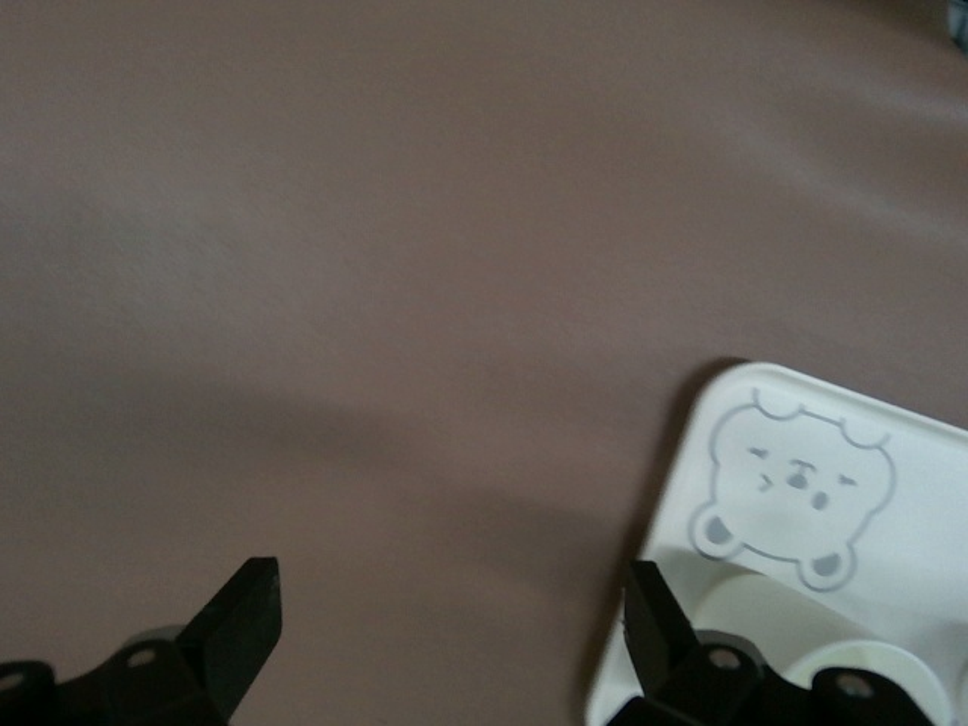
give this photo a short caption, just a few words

black gripper near a bear-face tray

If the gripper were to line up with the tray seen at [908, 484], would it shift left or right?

Right.

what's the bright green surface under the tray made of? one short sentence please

the surface is brown, not bright green, and it's hard to be sure what it's made of.

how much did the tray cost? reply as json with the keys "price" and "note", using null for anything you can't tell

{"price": null, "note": "can't tell the price from a photo"}

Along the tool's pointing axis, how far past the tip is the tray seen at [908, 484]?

0.139 m.

